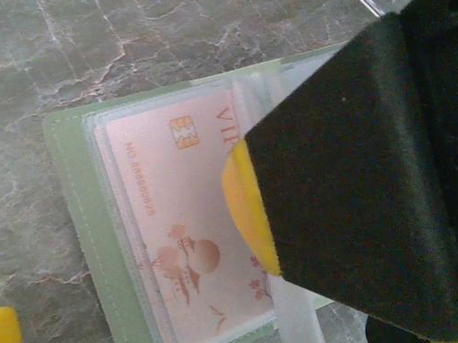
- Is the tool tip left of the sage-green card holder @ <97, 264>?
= no
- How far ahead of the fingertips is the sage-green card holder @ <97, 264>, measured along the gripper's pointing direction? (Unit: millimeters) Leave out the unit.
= 34
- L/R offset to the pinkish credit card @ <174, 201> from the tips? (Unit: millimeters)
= left 7
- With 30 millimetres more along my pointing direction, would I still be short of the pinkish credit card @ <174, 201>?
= yes
